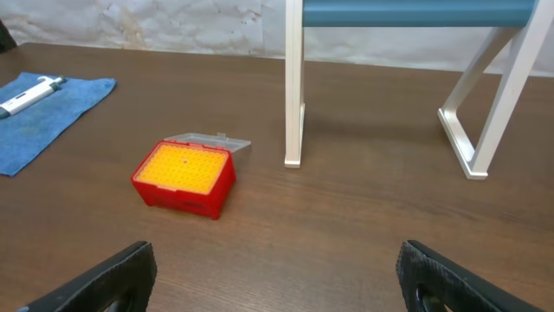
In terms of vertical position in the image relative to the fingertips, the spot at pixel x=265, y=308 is further down.
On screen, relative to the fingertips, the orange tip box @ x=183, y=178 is higher.
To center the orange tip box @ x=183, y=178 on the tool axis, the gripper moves 13.0 cm left and 13.6 cm down.
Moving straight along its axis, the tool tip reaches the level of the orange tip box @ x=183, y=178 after 25.1 cm.
